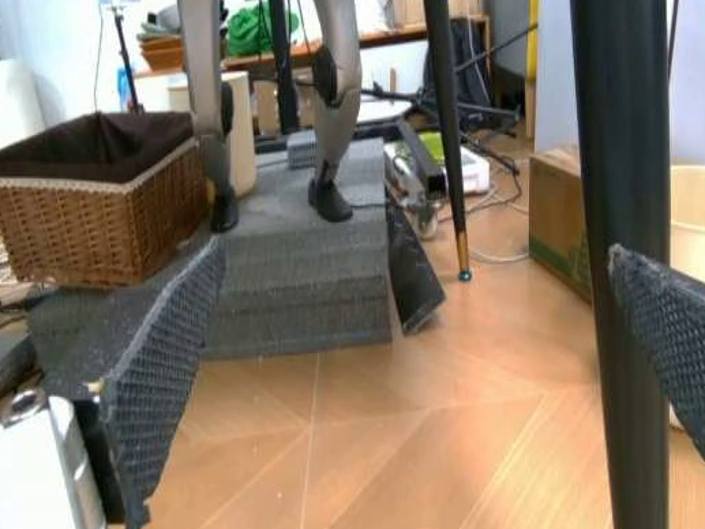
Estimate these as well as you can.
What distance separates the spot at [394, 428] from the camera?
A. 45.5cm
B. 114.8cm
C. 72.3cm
C
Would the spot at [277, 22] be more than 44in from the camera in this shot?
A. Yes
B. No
A
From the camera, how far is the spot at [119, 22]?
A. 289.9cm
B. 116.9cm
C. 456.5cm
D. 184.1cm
D
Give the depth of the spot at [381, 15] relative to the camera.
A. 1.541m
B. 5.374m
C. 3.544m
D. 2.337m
D
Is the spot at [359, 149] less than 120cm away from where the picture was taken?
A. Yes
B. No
B
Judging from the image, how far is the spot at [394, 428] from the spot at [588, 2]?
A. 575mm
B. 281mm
A
